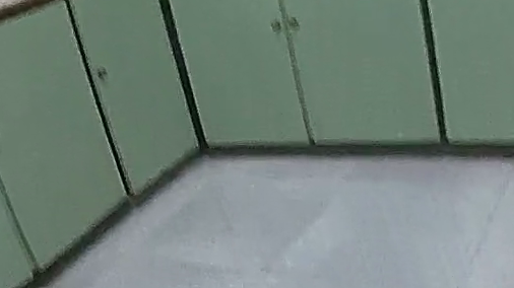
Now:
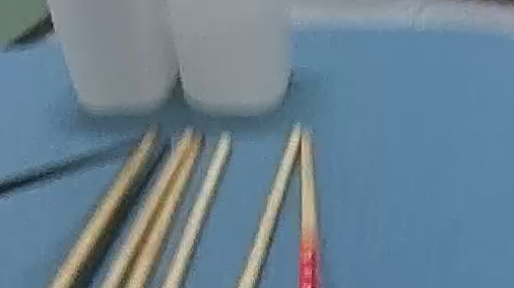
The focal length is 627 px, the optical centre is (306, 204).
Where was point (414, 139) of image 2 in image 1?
out of view
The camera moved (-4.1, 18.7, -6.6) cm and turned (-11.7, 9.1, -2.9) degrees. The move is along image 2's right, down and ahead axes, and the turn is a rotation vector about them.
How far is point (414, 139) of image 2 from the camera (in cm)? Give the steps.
In image 1: out of view, so can't triangulate
Depth by eye ≈ 33.0 cm
